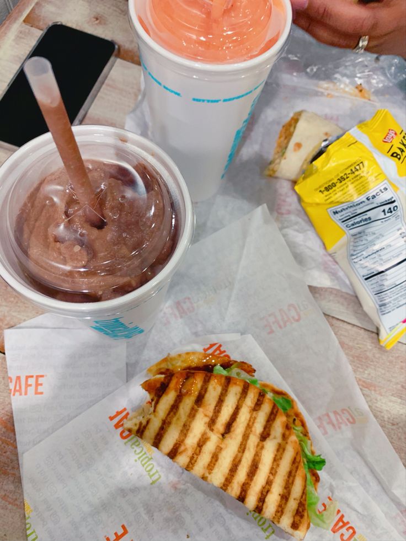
How far back from the lens is the domed plastic lid near (89, 246)? Reply in plain English. Answer: Close to 34.0 centimetres.
How far back from the lens is the tortilla wrap piece? Reply in plain English. Answer: Close to 50.2 centimetres.
How far back from the lens is the grilled panini sandwich? Reply in plain English. Answer: Close to 43.0 centimetres.
